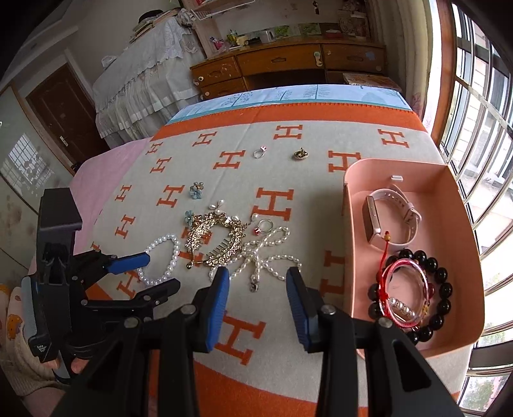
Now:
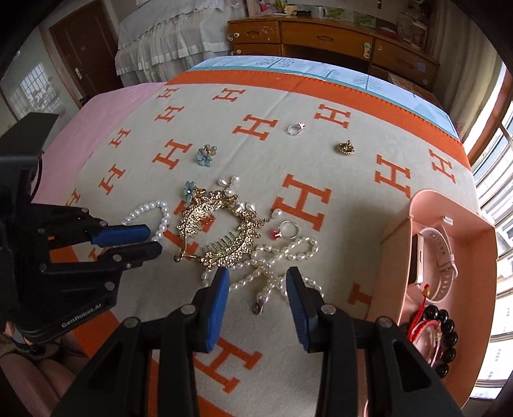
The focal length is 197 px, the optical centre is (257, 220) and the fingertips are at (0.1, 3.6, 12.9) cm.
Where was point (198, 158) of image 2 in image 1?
[191, 194]
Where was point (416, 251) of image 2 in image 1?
[369, 210]
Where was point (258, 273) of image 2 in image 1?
[249, 260]
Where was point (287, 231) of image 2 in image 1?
[265, 227]
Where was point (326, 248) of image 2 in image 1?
[296, 231]
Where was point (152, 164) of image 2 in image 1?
[156, 207]
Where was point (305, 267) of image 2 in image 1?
[283, 249]
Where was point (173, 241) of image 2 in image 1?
[185, 257]
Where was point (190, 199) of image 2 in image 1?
[191, 223]
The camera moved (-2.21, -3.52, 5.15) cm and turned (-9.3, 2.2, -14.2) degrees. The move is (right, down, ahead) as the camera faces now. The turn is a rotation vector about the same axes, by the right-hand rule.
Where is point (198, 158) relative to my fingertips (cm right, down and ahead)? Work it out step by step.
In image 1: (191, 194)
Lens distortion: too large to triangulate
Depth by eye ≈ 20.0 cm
Right of the camera ≈ -6.4 cm
Down from the camera ≈ -6.8 cm
From the fingertips = (right, down, depth) − fingertips = (-6.4, -6.8, 20.0) − (0.1, 3.6, 12.9) = (-6.5, -10.4, 7.1) cm
Would closing now pinch that exact spot? no
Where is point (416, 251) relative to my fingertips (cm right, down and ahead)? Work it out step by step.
In image 1: (369, 210)
Lens distortion: too large to triangulate
Depth by eye ≈ 11.2 cm
Right of the camera ≈ 12.2 cm
Down from the camera ≈ 2.4 cm
From the fingertips = (right, down, depth) − fingertips = (12.2, 2.4, 11.2) − (0.1, 3.6, 12.9) = (12.1, -1.2, -1.7) cm
Would closing now pinch that exact spot? no
